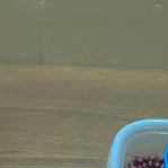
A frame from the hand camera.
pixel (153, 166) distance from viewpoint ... 33.4 cm
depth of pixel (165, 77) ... 60.1 cm
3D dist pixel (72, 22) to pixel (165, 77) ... 17.7 cm
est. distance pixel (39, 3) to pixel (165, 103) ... 26.2 cm
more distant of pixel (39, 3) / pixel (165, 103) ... Pixel (39, 3)
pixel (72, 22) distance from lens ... 61.3 cm
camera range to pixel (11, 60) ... 66.0 cm
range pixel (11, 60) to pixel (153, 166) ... 39.7 cm
